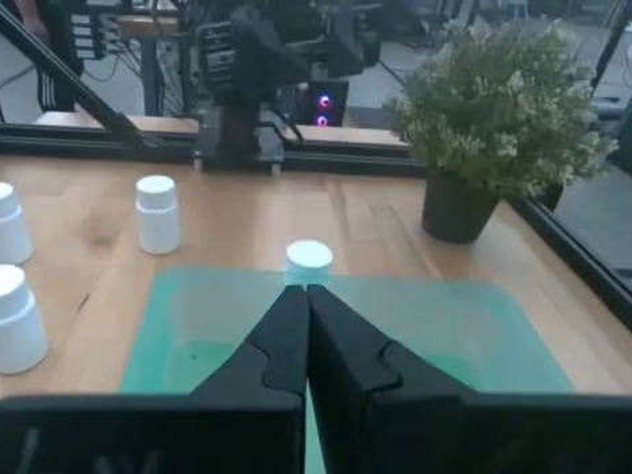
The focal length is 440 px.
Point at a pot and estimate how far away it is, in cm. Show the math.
Location: (459, 204)
Opposite edges: (424, 199), (485, 224)
Size in pixels = √((485 - 424)² + (224 - 199)²) = 66 px
Physical size ≈ 6.9 cm
Depth = focal length · physical size / size in pixels = 440 · 6.9 / 66 = 46.0 cm
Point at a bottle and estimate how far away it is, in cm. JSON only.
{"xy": [0, 222], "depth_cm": 38.1}
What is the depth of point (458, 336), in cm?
34.0
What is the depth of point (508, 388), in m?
0.303
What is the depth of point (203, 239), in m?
0.466
